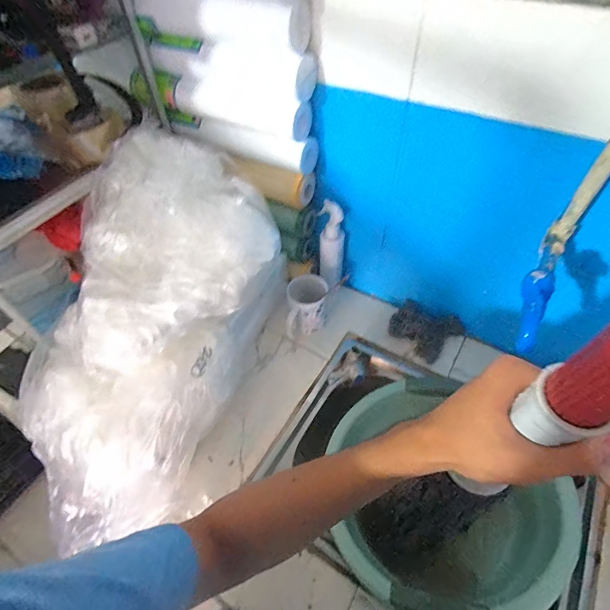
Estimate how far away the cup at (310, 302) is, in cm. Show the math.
Edges: (307, 273), (307, 336)
Real size ≈ 12.8 cm
Size in the image = 336 − 273 = 63 px
Focal length ≈ 380 px
Distance = focal length × real size ÷ size in the image = 380 × 12.8 ÷ 63 = 77.2 cm
